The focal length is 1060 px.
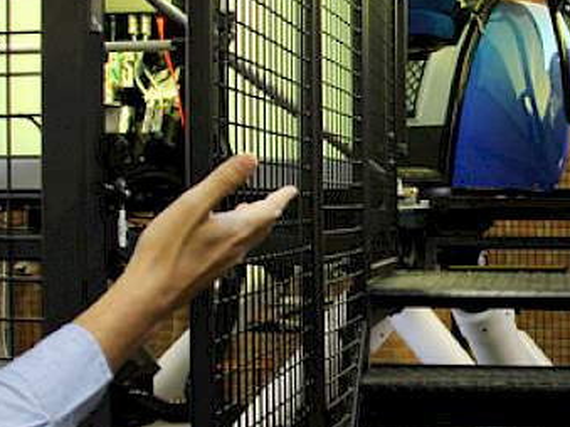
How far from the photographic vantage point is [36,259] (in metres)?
1.67

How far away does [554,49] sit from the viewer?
3.96 m

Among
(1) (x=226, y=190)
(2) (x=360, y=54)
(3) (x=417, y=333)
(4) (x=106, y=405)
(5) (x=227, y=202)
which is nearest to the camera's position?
(1) (x=226, y=190)

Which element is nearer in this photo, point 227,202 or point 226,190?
point 226,190

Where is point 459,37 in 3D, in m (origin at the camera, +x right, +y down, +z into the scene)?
(0.68, -0.69, 4.11)

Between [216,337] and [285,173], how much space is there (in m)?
0.62

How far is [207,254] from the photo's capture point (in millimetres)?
1121

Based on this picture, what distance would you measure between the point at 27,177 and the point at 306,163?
572mm

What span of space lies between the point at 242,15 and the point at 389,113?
63.5 inches

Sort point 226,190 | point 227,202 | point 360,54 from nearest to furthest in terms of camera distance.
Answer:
point 226,190
point 227,202
point 360,54

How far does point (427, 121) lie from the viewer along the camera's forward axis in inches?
173

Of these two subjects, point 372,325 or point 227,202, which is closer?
point 227,202

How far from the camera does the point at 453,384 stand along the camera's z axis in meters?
2.89

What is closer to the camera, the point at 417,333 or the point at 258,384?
the point at 258,384

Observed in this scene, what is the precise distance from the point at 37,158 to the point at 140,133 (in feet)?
3.39

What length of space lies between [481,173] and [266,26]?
1890 millimetres

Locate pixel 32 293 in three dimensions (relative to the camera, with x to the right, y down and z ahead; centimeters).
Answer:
(-86, 28, 394)

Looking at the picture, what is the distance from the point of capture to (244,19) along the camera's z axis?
2.04 metres

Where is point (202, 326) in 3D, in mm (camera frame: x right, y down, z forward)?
(-124, 177, 1696)

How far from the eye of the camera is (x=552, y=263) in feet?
17.2

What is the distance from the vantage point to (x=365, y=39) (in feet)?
10.0

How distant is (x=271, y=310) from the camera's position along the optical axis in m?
2.19

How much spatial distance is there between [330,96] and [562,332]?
120 inches
